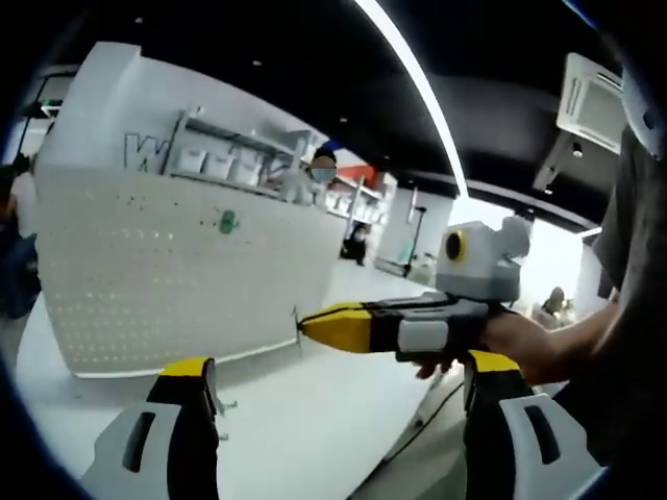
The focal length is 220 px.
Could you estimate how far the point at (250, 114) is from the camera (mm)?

2413 mm.

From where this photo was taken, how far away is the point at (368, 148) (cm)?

398 cm.

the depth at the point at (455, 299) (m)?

I'd say 0.16 m.

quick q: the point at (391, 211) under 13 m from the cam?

Yes

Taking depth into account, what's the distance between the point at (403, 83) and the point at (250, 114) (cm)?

roughly 202 cm

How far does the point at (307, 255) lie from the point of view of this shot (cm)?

About 55 cm from the camera.

